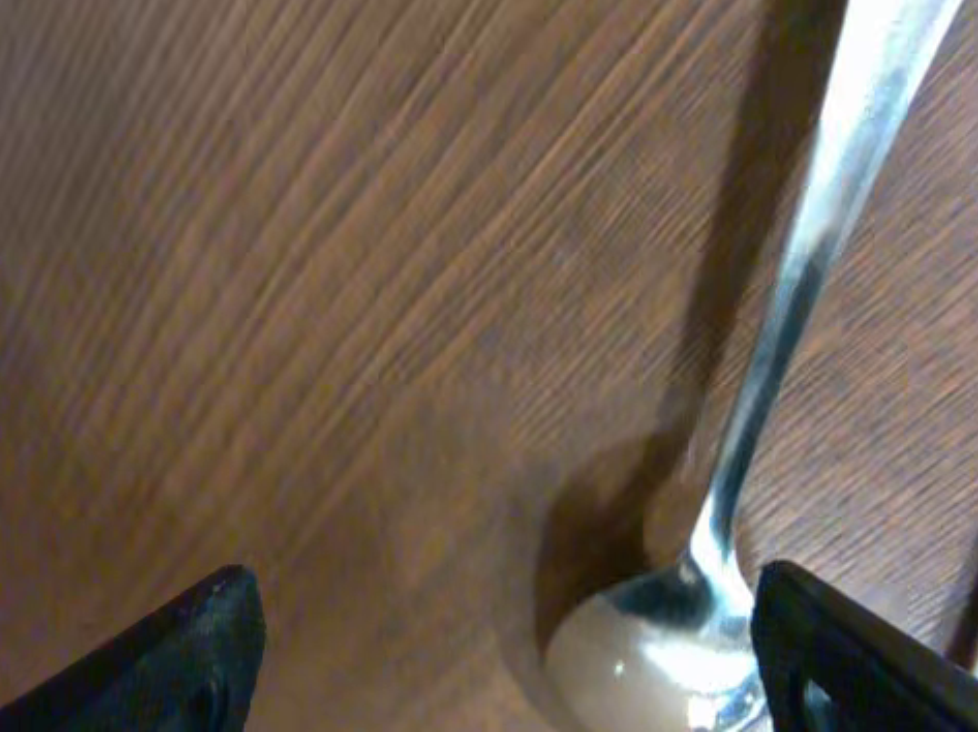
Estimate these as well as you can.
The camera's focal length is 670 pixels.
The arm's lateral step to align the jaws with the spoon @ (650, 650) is 2.8 centimeters right.
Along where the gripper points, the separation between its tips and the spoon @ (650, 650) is 2.1 centimeters.
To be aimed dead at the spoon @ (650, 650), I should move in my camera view down.
